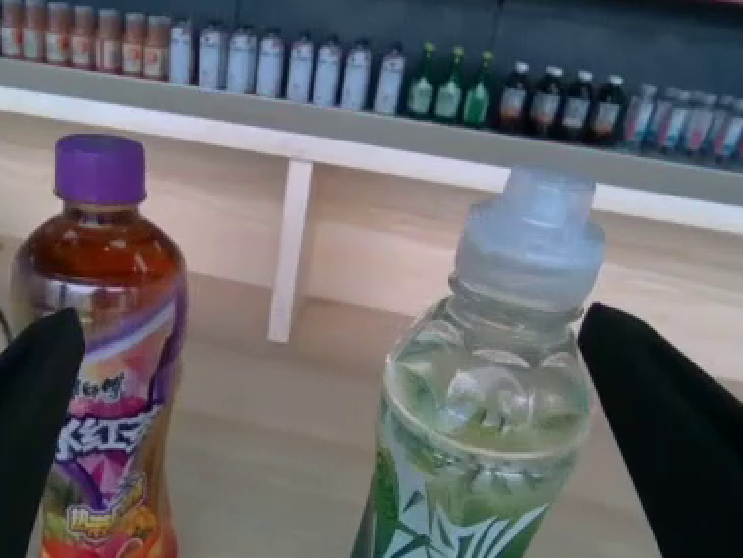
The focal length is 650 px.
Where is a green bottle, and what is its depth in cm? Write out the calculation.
Location: (460, 490)
Edges: (380, 409), (576, 454)
Apparent span = √((576 − 380)² + (454 − 409)²) = 201 px
Real span ≈ 5.4 cm
Depth = focal length × real span / apparent span = 650 × 5.4 / 201 = 17.5 cm
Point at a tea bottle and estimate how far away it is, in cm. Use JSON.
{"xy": [105, 393], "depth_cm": 21.7}
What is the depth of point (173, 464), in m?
0.396
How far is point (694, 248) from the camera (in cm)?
48.9
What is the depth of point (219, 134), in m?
0.470
